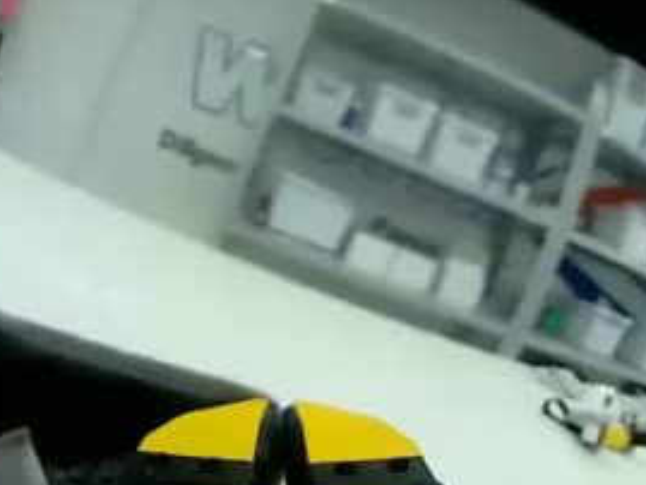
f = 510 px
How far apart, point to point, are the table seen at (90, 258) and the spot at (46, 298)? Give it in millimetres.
203 millimeters.
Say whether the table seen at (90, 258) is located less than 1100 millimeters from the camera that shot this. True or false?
True.
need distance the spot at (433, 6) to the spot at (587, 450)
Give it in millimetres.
2745 millimeters.
